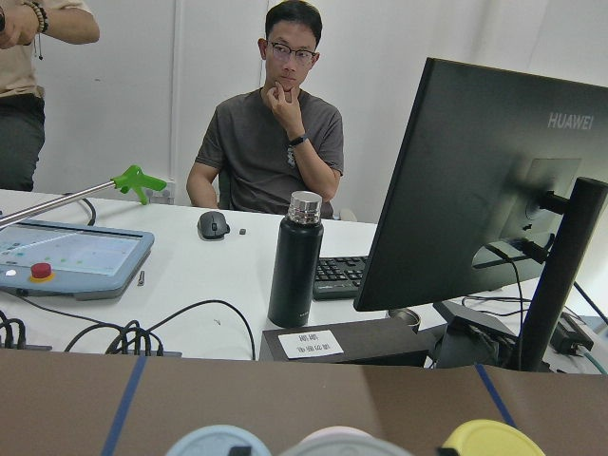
What's the z-distance of the black bottle @ [294, 258] from the camera? Measure in m. Tell me briefly.
Answer: The black bottle @ [294, 258] sits about 0.684 m away.
What's the z-distance of the keyboard @ [337, 275] from the camera? Measure in m. Tell me briefly.
Answer: The keyboard @ [337, 275] sits about 0.886 m away.
What's the z-distance of the white side table @ [190, 285] from the camera? Measure in m. Tell me briefly.
Answer: The white side table @ [190, 285] sits about 0.814 m away.
What's the z-distance of the white wall @ [190, 57] from the camera? Measure in m. Tell me briefly.
Answer: The white wall @ [190, 57] sits about 2.121 m away.
What's the z-distance of the monitor @ [456, 180] from the camera? Measure in m. Tell me briefly.
Answer: The monitor @ [456, 180] sits about 0.521 m away.
What's the z-distance of the point at [515, 88] from the camera? Measure in m. Tell me briefly.
Answer: The point at [515, 88] sits about 0.499 m away.
Now find how far the keyboard @ [337, 275] is from the white side table @ [190, 285]. Measure in m. Tell me briefly.
Answer: Approximately 0.288 m.
